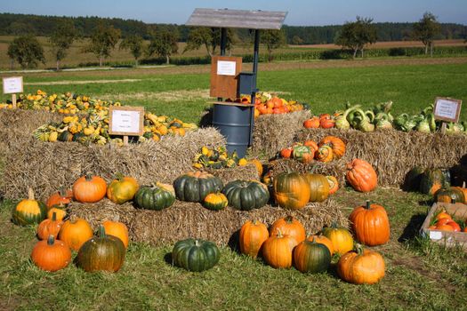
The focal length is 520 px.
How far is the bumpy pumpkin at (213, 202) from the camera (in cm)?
664.1
